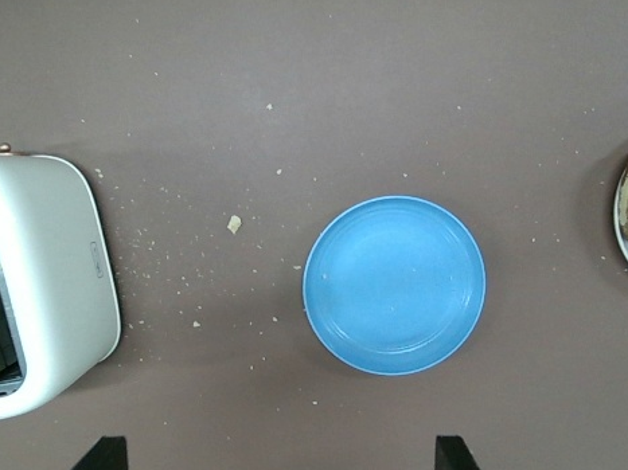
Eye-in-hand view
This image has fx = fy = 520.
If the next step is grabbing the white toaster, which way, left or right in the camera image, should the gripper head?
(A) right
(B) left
B
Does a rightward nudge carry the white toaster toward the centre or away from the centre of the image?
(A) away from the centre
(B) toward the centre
B
